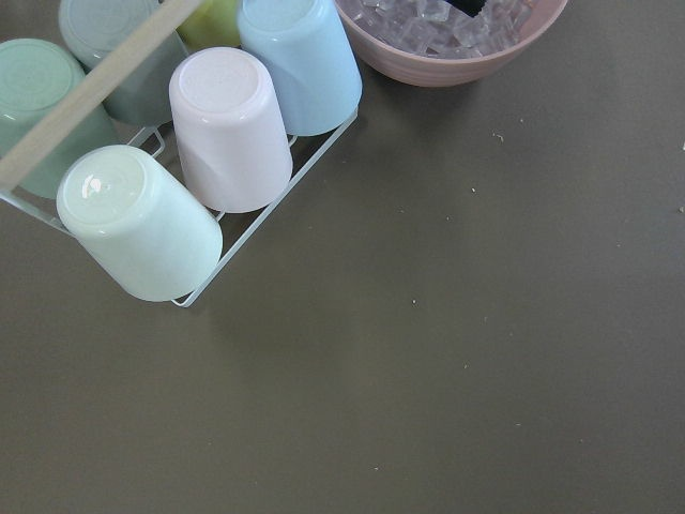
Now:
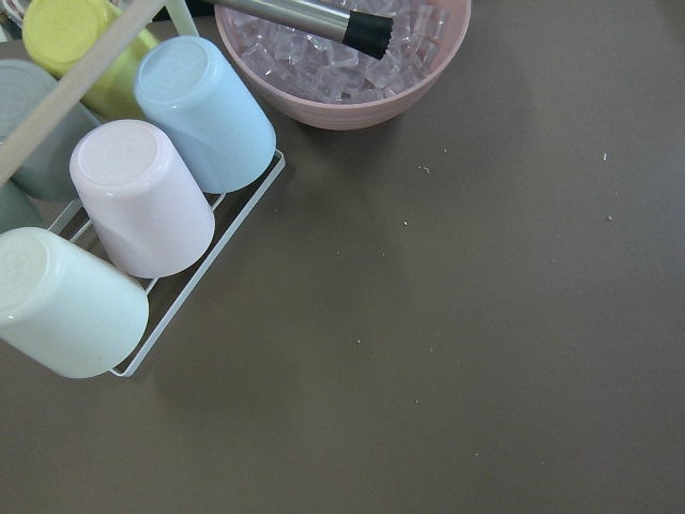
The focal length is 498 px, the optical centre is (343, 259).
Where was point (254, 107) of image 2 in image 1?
[349, 50]
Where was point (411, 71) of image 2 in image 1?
[503, 33]
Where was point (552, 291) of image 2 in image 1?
[613, 276]
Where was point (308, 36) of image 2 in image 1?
out of view
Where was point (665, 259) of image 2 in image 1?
out of view
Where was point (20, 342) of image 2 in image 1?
[107, 258]
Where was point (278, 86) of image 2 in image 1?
[369, 32]
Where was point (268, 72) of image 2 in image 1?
[357, 16]
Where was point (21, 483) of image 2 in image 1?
[75, 396]
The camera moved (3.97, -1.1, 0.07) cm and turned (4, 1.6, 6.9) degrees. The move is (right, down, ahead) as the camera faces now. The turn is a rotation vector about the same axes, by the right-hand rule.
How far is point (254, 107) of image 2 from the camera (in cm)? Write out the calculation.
Same point in image 1: (349, 50)
Lens distortion: small
With the camera's turn undone = (349, 50) rotated by (-4, -1.6, -6.9) degrees = (313, 91)
Disparity in x = 313 − 254 = 59 px
Pixels from centre = 313 − 343 = -30 px
Depth = (focal length × move right − pixels from centre × move ahead) ÷ disparity = (498 × 3.97 − (-30) × 0.07) ÷ 59 = (1977.06 − (-2.1)) ÷ 59 = 1979.16 ÷ 59 = 33.5 cm
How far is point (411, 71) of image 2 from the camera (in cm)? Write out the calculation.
Same point in image 1: (503, 33)
Lens distortion: small
With the camera's turn undone = (503, 33) rotated by (-4, -1.6, -6.9) degrees = (458, 59)
Disparity in x = 458 − 411 = 47 px
Pixels from centre = 458 − 343 = 115 px
Depth = (focal length × move right − pixels from centre × move ahead) ÷ disparity = (498 × 3.97 − 115 × 0.07) ÷ 47 = (1977.06 − 8.05) ÷ 47 = 1969.01 ÷ 47 = 41.9 cm
